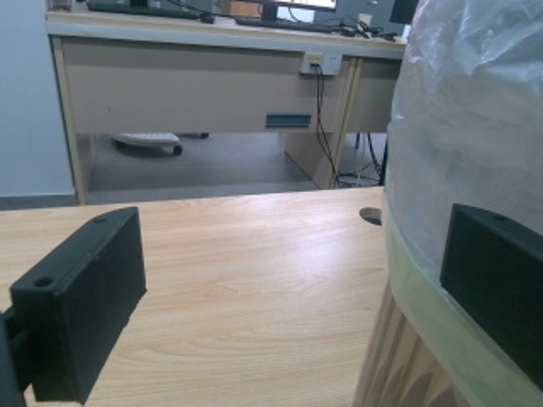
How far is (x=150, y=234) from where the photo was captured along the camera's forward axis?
0.42 metres

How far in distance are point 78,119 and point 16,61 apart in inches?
10.36

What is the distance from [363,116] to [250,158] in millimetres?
674

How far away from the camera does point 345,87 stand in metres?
1.61

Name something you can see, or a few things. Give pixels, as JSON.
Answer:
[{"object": "bin", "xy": [394, 356]}, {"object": "bag", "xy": [506, 109]}]

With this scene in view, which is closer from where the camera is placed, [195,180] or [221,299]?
[221,299]

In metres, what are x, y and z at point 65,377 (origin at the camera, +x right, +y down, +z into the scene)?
(-0.037, 0.031, 0.063)

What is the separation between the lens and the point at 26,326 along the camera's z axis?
0.199 ft

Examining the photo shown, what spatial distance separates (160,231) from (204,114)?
1129 mm

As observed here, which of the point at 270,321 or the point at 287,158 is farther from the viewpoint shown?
the point at 287,158

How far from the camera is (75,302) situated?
64 millimetres

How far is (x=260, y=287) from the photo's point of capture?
36.6 centimetres

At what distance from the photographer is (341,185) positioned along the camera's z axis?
193.7 centimetres

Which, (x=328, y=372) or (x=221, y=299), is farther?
(x=221, y=299)

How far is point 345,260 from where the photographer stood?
42.4 cm

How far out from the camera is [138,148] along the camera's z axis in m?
2.02

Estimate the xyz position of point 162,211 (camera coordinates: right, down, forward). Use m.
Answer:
(-0.140, 0.010, 0.465)

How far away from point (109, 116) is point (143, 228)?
1106mm
